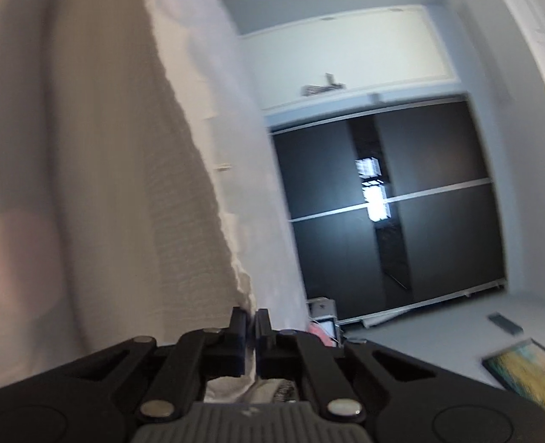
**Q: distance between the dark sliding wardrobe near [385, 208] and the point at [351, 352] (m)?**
2.675

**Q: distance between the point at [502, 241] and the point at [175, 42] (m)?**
3.039

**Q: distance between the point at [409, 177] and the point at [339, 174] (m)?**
0.617

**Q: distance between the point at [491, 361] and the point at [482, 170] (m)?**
1.746

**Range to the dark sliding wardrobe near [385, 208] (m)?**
2.581

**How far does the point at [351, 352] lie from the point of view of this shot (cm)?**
7.7

